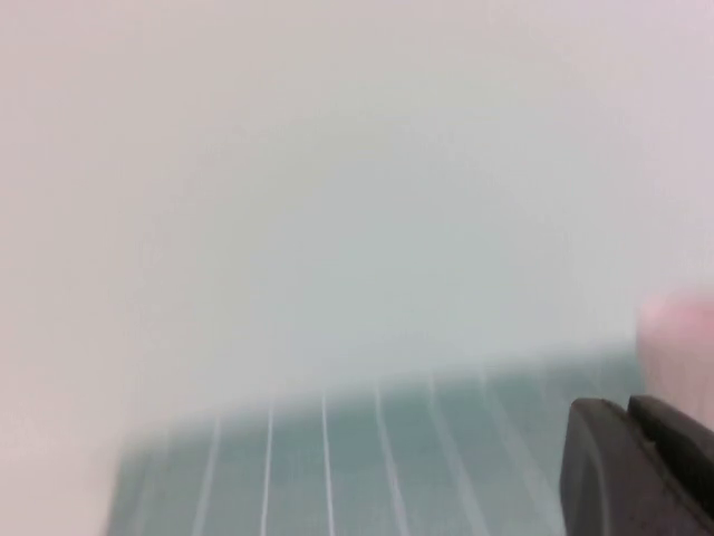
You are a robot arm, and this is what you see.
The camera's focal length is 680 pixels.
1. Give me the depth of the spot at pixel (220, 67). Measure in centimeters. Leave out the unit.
55.9
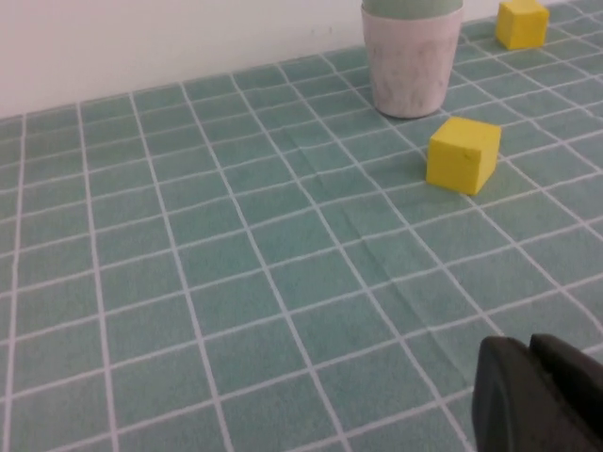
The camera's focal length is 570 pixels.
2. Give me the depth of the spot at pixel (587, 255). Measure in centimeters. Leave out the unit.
34.6
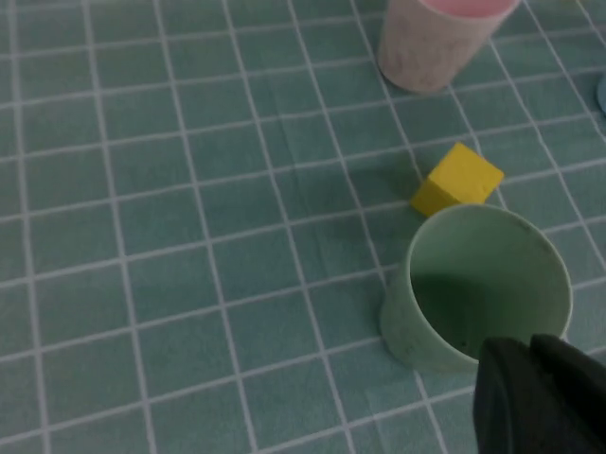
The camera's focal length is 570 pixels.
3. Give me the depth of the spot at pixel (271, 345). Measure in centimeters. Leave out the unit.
33.1
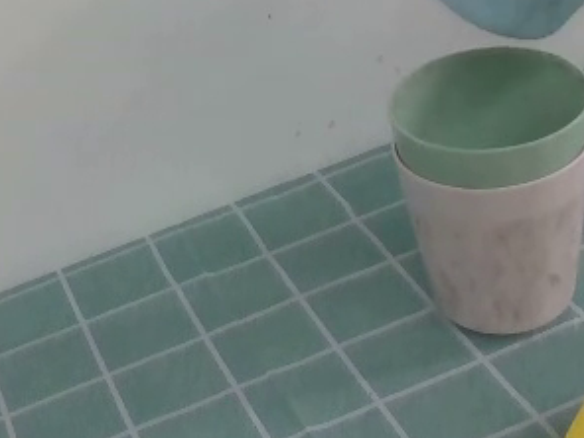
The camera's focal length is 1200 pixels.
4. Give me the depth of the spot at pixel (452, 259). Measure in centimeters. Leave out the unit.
51.7
